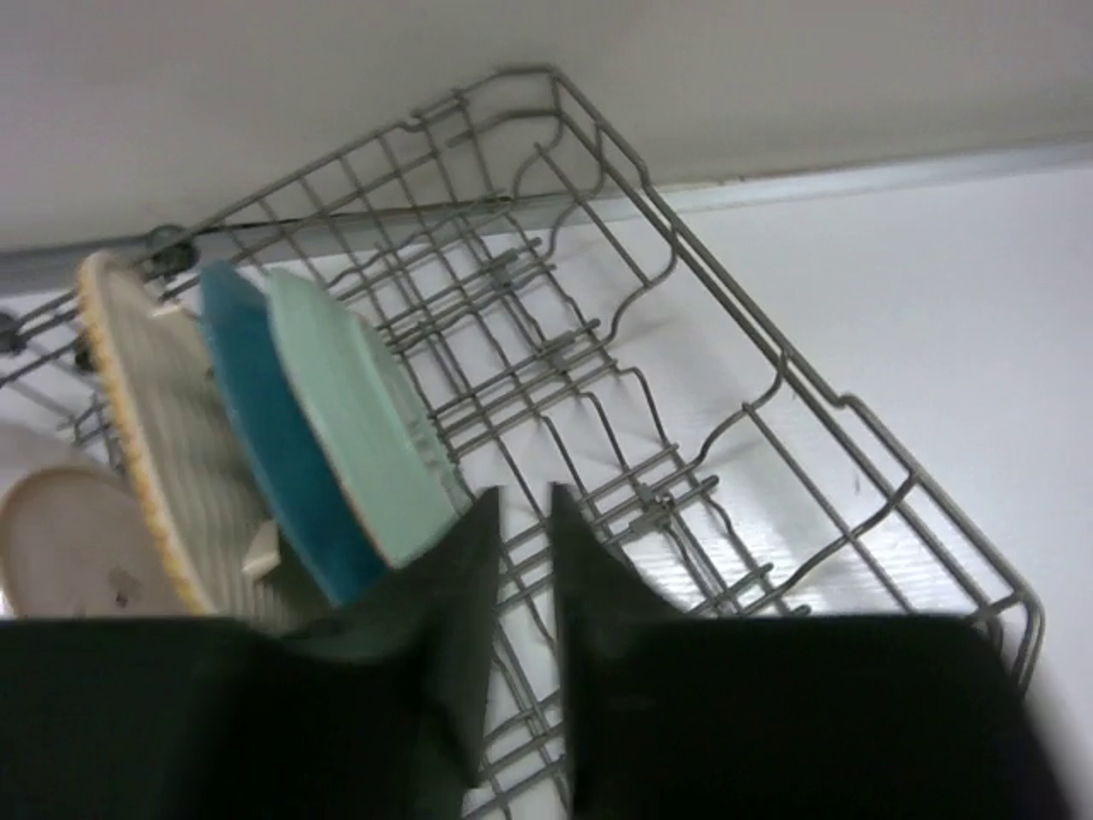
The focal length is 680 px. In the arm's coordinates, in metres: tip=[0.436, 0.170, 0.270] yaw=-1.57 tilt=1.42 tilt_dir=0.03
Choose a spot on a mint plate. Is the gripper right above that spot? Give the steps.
Mint plate: at (350, 417)
Going straight down, the gripper lands at: (621, 682)
Gap right in the image ~ -0.070 m
Gap up in the image ~ 0.055 m
Image right, in the arm's axes = (cos(yaw), sin(yaw)) = (cos(-1.57), sin(-1.57)) = (0.001, -1.000)
Image up, in the arm's axes = (-sin(yaw), cos(yaw)) = (1.000, 0.001)
Move = gap right * image right + gap up * image up = -0.070 * (0.001, -1.000) + 0.055 * (1.000, 0.001) = (0.055, 0.070) m
Target = tip + move = (0.436, 0.170) + (0.055, 0.070) = (0.491, 0.240) m
Distance to move = sqrt(0.055**2 + 0.070**2) = 0.089 m
Lined up (within 0.02 m)? 0.089 >= 0.02, so no
